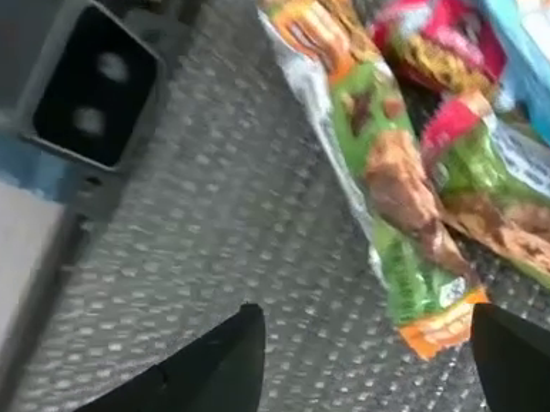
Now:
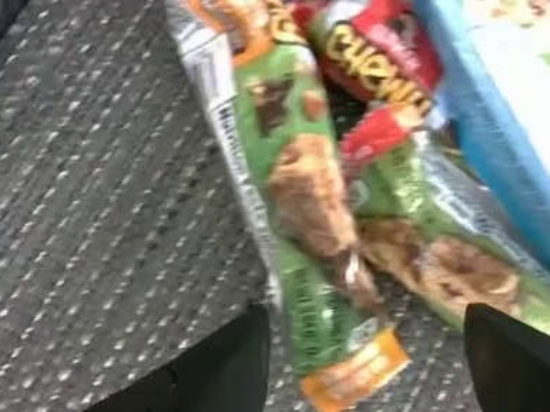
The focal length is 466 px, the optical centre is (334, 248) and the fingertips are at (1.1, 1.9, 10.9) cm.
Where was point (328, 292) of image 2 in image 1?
[417, 257]
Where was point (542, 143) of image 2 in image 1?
out of view
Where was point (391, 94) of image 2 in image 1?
[461, 86]
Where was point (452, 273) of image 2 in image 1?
[529, 234]
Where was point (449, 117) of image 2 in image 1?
[517, 97]
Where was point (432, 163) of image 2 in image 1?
[505, 139]
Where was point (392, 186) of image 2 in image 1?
[469, 164]
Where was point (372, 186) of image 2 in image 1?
[452, 166]
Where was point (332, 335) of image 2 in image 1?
[424, 292]
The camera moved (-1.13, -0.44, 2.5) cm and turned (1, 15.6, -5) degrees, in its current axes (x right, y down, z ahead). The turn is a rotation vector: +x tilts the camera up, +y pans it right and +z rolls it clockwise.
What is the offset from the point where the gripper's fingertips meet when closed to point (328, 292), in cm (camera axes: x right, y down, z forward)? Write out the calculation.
Match in image 1: (417, 257)
Lens distortion: small
Corrected for the turn = (417, 257) rotated by (-1, -15.6, 5) degrees = (288, 267)
Parallax in x = 288 - 328 = -40 px
Pixels from centre = 288 - 334 = -46 px
Depth = (focal length · move right - pixels from centre · move ahead) / parallax = (466 · (-1.13) - (-46) · 2.5) / (-40) = (-526.58 - (-115)) / (-40) = -411.58 / (-40) = 10.3 cm
Right of the camera = (x - centre x) · depth / focal length = (328 - 334) · 10.3 / 466 = -0.1 cm
Down from the camera = (y - centre y) · depth / focal length = (292 - 248) · 10.3 / 466 = 1.0 cm
From the fingertips = (right, down, depth) - fingertips = (-0.1, 1.0, 10.3) - (1.1, 1.9, 10.9) = (-1.2, -0.9, -0.6) cm
Would the fingertips close on that exact spot? maybe
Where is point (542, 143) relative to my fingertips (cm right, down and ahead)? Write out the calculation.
Match in image 1: out of view, so can't triangulate
Depth by eye ≈ 10.5 cm
Right of the camera = (x - centre x) · depth / focal length = (542 - 334) · 10.5 / 466 = 4.7 cm
Down from the camera = (y - centre y) · depth / focal length = (143 - 248) · 10.5 / 466 = -2.4 cm
From the fingertips = (right, down, depth) - fingertips = (4.7, -2.4, 10.5) - (1.1, 1.9, 10.9) = (3.6, -4.3, -0.4) cm
Would the fingertips close on that exact spot? no
